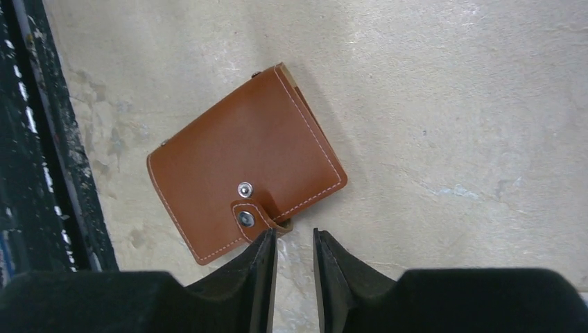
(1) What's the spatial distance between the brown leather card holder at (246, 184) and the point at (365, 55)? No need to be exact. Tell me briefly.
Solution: Roughly 10 centimetres.
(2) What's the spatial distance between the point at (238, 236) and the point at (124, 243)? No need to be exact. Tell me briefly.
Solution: Roughly 10 centimetres.
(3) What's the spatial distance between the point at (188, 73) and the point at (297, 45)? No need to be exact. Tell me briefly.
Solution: Roughly 7 centimetres.
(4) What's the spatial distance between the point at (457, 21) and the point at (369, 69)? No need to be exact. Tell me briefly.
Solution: Roughly 5 centimetres.
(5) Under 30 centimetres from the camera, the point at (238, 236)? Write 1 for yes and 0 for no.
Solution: 1
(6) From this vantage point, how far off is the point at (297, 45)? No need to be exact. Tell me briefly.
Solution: Around 17 centimetres.
